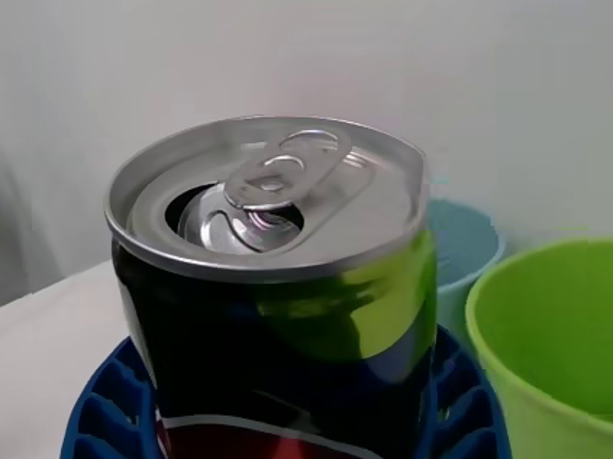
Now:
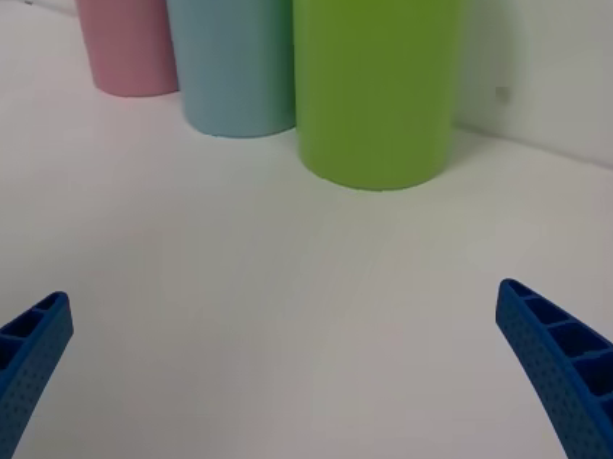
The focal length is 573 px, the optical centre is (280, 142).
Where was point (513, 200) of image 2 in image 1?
out of view
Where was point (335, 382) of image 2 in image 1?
out of view
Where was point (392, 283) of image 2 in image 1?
out of view
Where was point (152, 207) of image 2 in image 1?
out of view
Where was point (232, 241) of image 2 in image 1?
out of view
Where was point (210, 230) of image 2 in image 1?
out of view
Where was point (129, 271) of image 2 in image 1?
out of view
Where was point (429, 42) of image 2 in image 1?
out of view
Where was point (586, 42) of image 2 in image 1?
out of view
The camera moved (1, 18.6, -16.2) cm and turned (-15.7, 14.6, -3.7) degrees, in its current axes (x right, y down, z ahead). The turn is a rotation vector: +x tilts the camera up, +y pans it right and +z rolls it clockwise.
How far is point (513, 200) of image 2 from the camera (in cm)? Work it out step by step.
Match in image 1: out of view, so can't triangulate
Depth: about 50.2 cm
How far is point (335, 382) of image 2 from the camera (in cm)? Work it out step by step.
Match in image 1: out of view, so can't triangulate
Depth: about 34.7 cm
